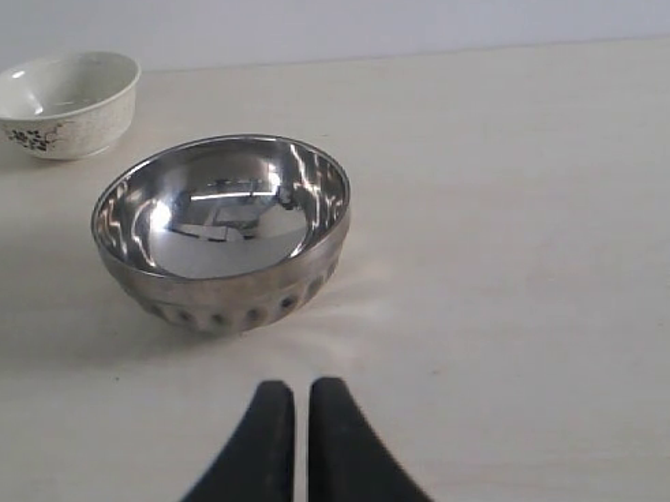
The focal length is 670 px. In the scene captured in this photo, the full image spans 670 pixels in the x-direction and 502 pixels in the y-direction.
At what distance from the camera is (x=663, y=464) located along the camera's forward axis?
293 millimetres

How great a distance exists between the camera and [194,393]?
0.33 metres

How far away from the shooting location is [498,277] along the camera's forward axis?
392mm

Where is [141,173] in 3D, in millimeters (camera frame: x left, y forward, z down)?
(108, 372, -43)

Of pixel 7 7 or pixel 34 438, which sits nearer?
pixel 34 438

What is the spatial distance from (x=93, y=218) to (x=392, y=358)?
0.552 ft

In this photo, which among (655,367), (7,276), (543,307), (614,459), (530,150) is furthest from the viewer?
(530,150)

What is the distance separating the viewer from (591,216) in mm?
433

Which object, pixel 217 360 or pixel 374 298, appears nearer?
pixel 217 360

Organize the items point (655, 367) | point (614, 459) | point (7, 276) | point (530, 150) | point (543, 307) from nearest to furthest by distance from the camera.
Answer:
point (614, 459)
point (655, 367)
point (543, 307)
point (7, 276)
point (530, 150)

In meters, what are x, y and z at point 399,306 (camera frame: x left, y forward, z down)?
(-0.036, 0.377, 0.031)

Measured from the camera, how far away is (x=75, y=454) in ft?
1.01

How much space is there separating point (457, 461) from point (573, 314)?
0.379 feet

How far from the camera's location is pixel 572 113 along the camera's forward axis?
542 mm

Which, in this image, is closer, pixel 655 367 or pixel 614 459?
pixel 614 459

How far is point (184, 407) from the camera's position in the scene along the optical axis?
0.33 metres

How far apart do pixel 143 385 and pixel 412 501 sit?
28.4cm

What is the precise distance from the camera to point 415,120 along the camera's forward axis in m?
0.55

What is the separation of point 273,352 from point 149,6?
41.5cm

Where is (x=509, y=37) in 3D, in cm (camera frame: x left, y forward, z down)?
(-16.6, 65.2, -20.3)

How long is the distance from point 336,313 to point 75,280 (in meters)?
0.17

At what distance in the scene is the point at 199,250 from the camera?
14.41 inches
